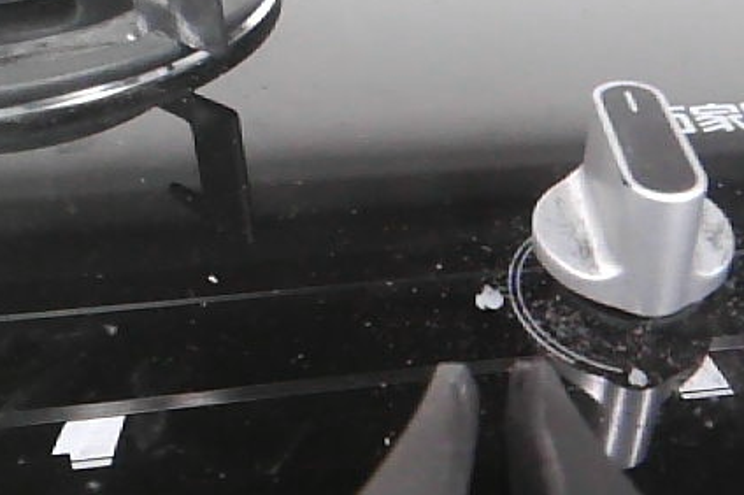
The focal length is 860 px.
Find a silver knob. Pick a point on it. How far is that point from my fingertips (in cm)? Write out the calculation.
Where the fingertips would meet: at (492, 426), depth ≈ 11.6 cm
Silver knob: at (629, 232), depth ≈ 16.2 cm
Forward = object depth − fingertip depth = 16.2 − 11.6 = 4.6 cm
Right of the fingertips ≈ 2.5 cm
Down from the fingertips ≈ -2.3 cm
Total distance = √(forward² + right² + down²) = √(4.6² + 2.5² + (-2.3)²) = 5.7 cm
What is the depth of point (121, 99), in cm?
25.2
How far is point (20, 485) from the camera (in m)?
0.148
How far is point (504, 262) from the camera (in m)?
0.200
